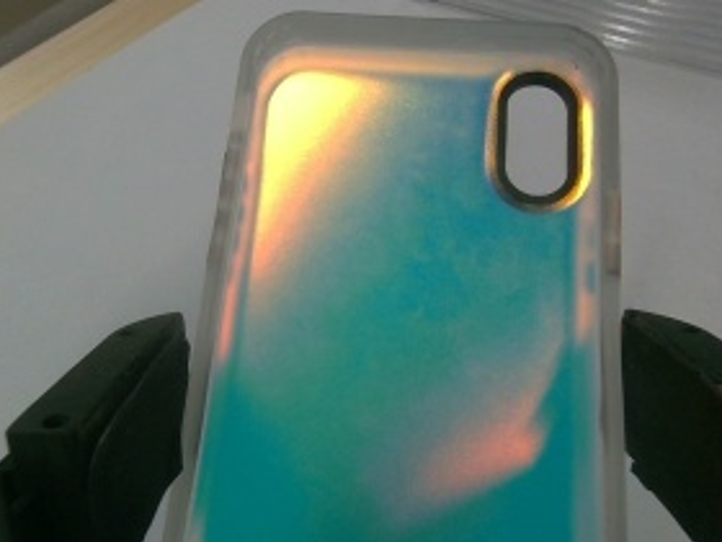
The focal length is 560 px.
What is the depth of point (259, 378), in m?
0.088
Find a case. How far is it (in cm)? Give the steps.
Pixel: (406, 360)
Edges: (202, 316), (620, 316)
Span in the image = 620 - 202 = 418 px
Real span ~ 6.7 cm
Depth = focal length * real span / span in the image = 560 * 6.7 / 418 = 9.0 cm
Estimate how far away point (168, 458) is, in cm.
8.4
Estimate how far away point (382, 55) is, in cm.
9.9
